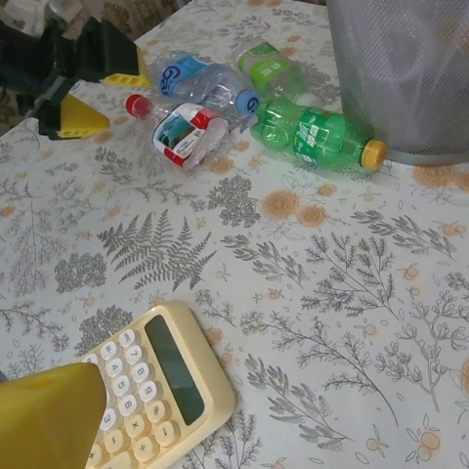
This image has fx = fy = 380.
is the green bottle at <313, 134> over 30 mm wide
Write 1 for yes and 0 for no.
1

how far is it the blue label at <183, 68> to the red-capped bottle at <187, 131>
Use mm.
126 mm

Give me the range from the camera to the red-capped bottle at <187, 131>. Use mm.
478 mm

